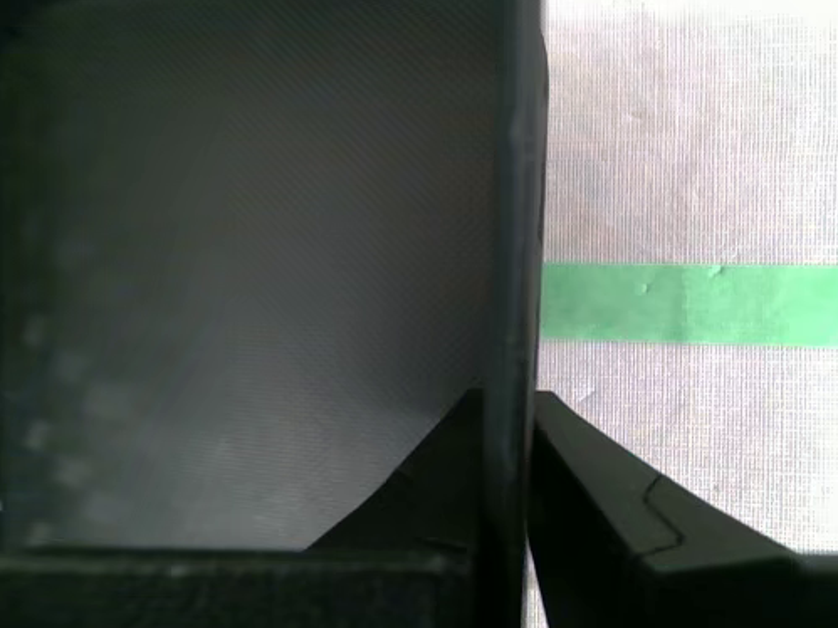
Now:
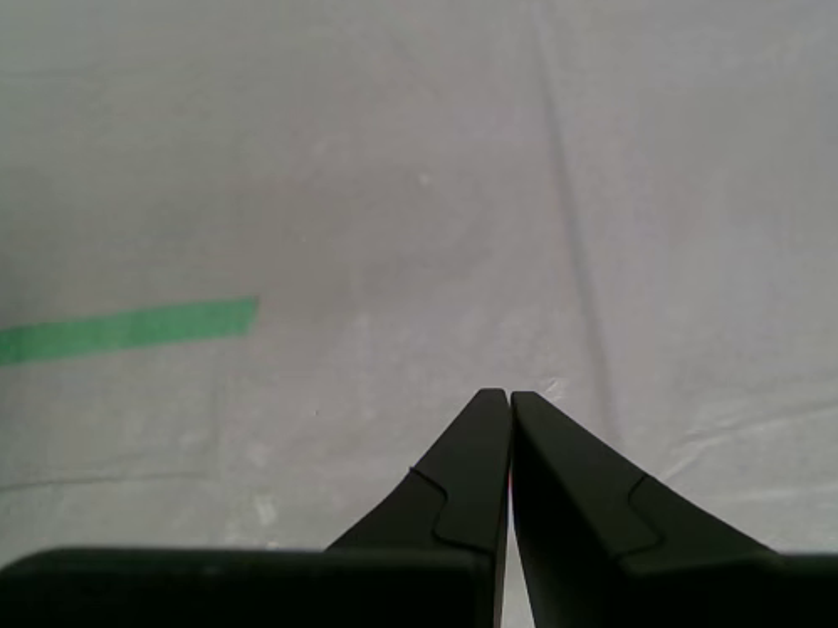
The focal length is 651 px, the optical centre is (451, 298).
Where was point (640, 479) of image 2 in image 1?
on the gripper
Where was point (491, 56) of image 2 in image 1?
out of view
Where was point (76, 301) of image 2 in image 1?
[799, 227]
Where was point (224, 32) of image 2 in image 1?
out of view
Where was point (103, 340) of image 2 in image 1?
out of view
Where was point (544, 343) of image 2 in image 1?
out of view
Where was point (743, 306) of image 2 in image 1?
out of view
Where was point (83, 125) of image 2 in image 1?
out of view
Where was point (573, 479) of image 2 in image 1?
on the gripper
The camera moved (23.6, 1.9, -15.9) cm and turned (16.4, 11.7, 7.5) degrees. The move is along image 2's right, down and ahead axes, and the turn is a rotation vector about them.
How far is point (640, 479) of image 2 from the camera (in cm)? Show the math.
Same point in image 1: it moves with the camera, so can't triangulate
Depth ≈ 7.3 cm
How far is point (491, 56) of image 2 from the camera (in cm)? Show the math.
Same point in image 1: out of view, so can't triangulate
Depth ≈ 35.4 cm
